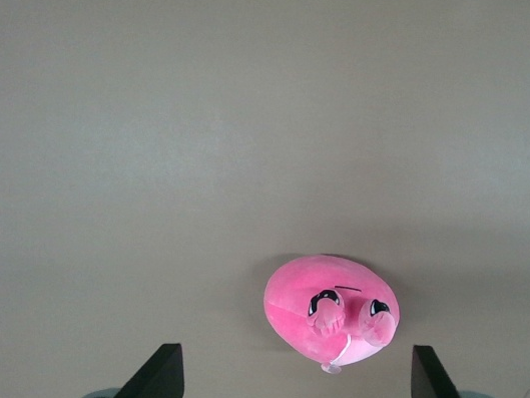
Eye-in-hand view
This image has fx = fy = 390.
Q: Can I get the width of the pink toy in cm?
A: approx. 16.7 cm
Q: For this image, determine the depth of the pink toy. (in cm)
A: approx. 43.6 cm
